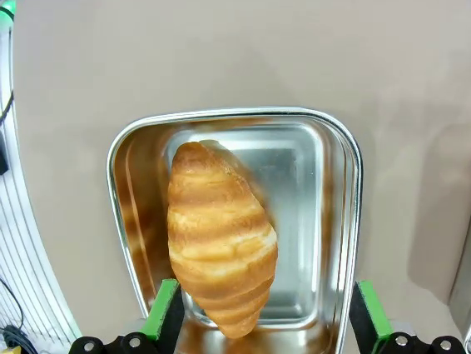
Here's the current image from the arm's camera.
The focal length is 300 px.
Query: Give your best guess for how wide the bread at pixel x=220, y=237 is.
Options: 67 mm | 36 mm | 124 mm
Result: 67 mm
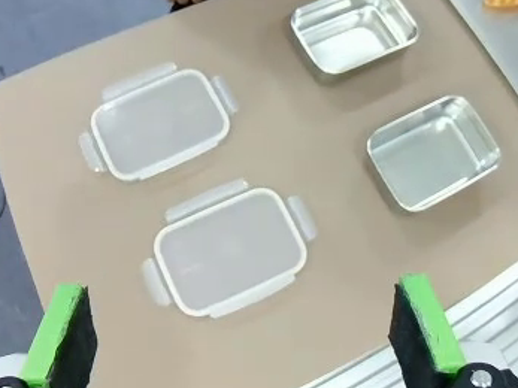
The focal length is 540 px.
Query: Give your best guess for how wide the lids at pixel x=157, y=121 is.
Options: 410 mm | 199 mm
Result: 199 mm
